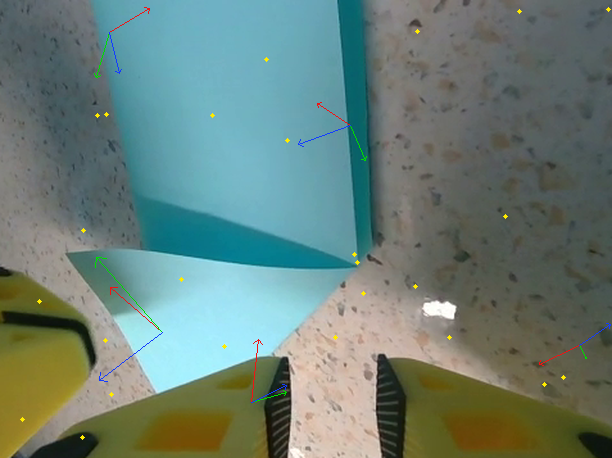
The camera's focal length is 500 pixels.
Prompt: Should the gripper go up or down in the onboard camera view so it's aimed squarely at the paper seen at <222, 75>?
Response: Up.

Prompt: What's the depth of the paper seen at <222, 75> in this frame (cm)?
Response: 11.9 centimetres.

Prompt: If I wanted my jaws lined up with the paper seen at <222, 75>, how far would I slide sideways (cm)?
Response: Left: 2.6 centimetres.

